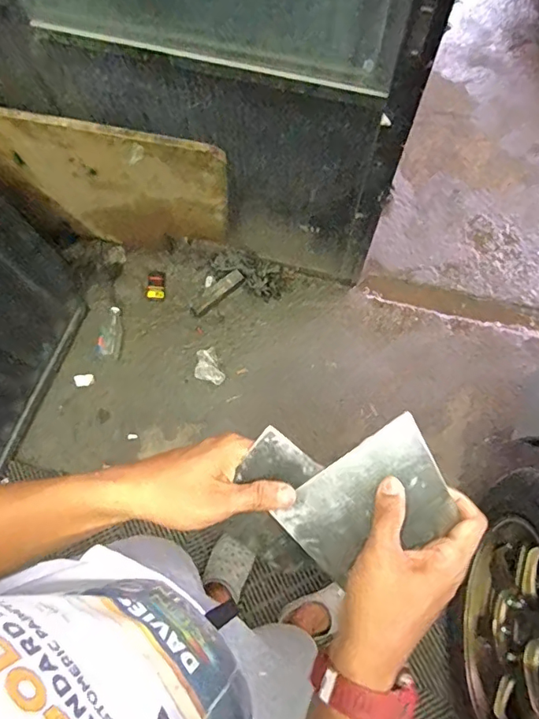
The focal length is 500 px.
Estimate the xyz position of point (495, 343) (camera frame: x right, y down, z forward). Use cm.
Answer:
(72.7, -5.2, 160.2)

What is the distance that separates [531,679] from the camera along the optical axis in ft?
3.14

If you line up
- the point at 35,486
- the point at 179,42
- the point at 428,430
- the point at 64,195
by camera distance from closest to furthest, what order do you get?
the point at 35,486 → the point at 179,42 → the point at 64,195 → the point at 428,430

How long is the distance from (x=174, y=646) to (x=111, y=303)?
1389mm

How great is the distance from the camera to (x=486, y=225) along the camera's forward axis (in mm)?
1705

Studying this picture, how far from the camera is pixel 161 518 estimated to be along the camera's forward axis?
0.39 m

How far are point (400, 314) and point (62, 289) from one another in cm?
109.8

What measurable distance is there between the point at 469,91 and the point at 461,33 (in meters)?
0.25

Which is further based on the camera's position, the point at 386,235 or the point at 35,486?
the point at 386,235

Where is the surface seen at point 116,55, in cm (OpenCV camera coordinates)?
(-31.3, -62.1, 101.8)

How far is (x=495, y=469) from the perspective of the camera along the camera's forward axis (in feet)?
4.81

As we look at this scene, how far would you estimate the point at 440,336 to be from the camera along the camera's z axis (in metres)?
1.62

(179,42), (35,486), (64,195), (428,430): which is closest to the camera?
(35,486)

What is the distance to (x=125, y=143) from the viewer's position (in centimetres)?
100.6

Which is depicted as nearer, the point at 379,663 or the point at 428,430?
the point at 379,663

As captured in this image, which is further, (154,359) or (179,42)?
(154,359)

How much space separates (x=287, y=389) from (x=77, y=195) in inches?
32.02

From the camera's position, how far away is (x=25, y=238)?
1.41 metres

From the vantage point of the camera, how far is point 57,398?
1553 mm

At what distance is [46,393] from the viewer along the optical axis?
1.55m

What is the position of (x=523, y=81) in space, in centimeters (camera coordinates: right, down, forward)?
(96.6, -105.6, 189.2)

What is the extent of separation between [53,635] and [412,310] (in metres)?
1.50

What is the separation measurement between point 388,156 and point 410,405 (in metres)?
0.78
